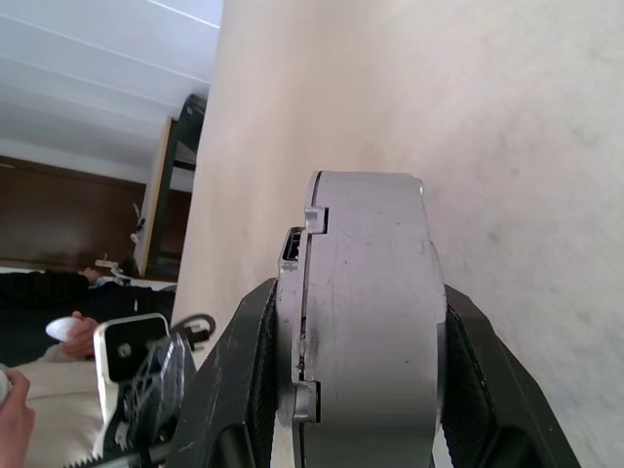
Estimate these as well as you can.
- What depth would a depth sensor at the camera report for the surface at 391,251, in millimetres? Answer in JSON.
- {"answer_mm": 80}
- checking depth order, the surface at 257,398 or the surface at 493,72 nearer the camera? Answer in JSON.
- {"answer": "surface at 257,398"}
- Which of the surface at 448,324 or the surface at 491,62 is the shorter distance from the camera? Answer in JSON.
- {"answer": "surface at 448,324"}
